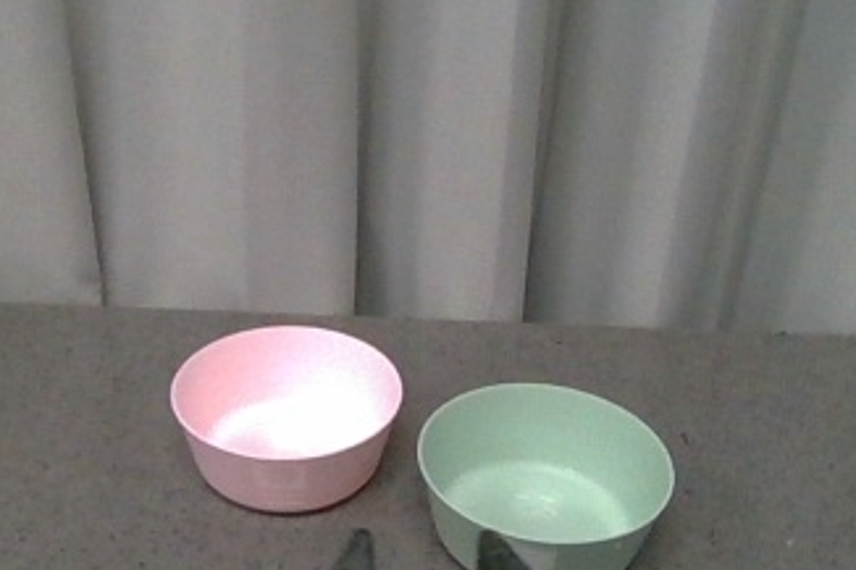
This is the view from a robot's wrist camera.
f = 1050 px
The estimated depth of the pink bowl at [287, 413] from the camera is 0.60 m.
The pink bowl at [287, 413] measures 0.11 m across.
